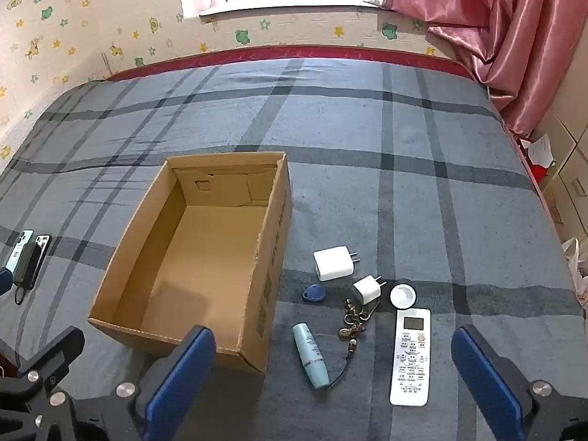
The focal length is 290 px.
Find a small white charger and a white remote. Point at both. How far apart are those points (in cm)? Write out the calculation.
Small white charger: pixel (334, 263), depth ≈ 41.4 cm
White remote: pixel (409, 389), depth ≈ 31.3 cm
Offset in the image plane ≈ 17.7 cm
Depth offset = 41.4 − 31.3 = 10.1 cm
Straight-line distance = √(offset in the image plane² + depth offset²) = √(17.7² + 10.1²) = 20.4 cm
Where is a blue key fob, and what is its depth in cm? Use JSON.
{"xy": [313, 292], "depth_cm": 40.3}
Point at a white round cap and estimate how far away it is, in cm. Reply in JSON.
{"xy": [401, 295], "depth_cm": 37.3}
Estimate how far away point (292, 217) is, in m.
0.486
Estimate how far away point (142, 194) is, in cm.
52.4
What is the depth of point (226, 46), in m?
1.120
